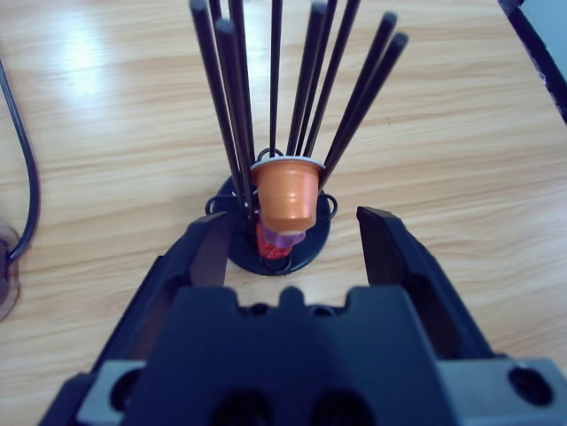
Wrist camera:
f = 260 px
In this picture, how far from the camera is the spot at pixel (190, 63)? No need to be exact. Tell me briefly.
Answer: 29 cm, roughly.
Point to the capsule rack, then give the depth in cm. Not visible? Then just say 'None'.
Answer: (310, 248), 24 cm
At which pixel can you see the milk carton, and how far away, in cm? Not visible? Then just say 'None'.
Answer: None
